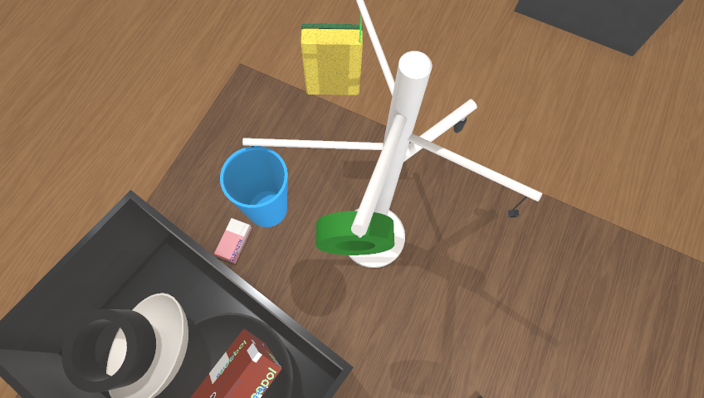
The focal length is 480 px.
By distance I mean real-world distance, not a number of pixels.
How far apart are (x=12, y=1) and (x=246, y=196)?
213.7cm

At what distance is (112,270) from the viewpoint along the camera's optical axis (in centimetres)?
72.4

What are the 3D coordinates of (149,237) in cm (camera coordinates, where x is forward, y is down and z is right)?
(75.8, 6.1, -31.9)

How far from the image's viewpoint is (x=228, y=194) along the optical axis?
0.477 m

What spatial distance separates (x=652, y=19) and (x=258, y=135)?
171.5 cm

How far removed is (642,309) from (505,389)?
0.884 feet

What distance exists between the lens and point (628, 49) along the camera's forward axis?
1.989m

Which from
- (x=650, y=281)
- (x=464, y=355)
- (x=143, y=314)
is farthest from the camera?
(x=650, y=281)

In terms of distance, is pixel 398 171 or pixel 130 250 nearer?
pixel 398 171

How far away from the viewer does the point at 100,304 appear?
0.756 metres

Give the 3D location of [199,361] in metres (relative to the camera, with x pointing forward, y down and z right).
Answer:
(0.727, 0.245, -0.230)

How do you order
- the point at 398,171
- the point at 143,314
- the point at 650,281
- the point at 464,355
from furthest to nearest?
the point at 650,281 > the point at 464,355 > the point at 143,314 > the point at 398,171

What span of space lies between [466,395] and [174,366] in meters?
0.427

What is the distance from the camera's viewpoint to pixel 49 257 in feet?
5.441

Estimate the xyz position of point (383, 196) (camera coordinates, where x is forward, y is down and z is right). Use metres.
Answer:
(0.596, -0.004, 0.039)

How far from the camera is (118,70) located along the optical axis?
192.5 cm

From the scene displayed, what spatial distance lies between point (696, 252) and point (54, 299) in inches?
77.24

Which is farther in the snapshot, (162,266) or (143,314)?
(162,266)

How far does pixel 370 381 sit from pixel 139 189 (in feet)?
4.375

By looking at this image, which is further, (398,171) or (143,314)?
(143,314)

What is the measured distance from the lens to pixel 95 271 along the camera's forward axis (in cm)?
68.6

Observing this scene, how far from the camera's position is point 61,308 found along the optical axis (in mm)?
672

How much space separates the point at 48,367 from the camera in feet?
2.181
